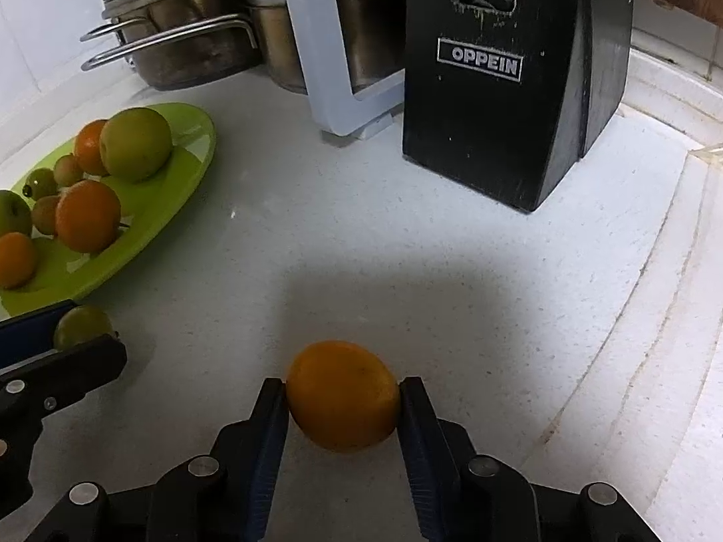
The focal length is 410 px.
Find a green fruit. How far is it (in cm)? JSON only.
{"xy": [80, 324], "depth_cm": 13.9}
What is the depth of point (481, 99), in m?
0.16
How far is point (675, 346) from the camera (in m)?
0.13
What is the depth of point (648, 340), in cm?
13.2
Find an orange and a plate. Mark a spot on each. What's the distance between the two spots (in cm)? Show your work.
Orange: pixel (342, 394), depth ≈ 10.5 cm
Plate: pixel (189, 147), depth ≈ 24.0 cm
Offset across the image ≈ 15.0 cm
Depth offset = 24.0 - 10.5 = 13.5 cm
Straight-line distance = √(offset across the image² + depth offset²) = √(15.0² + 13.5²) = 20.2 cm
